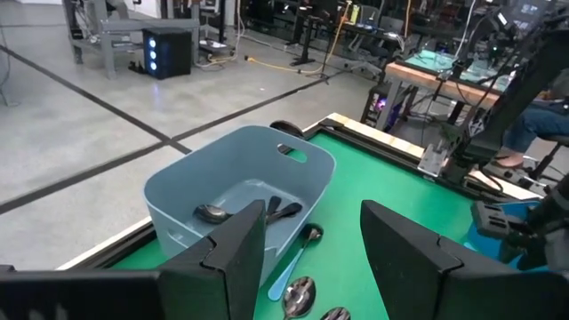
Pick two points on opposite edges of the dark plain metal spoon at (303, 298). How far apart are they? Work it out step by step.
Physical size ≈ 4.1 cm
Edge pixels: (284, 298), (315, 298)
Size in pixels = 315 - 284 = 31 px
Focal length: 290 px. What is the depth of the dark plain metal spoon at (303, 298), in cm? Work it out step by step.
Depth = focal length · physical size / size in pixels = 290 · 4.1 / 31 = 38.4 cm
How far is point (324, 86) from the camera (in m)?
3.832
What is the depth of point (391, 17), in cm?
396.4
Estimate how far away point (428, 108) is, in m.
2.986
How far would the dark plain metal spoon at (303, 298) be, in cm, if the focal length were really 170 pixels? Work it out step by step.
Depth = focal length · physical size / size in pixels = 170 · 4.1 / 31 = 22.5 cm
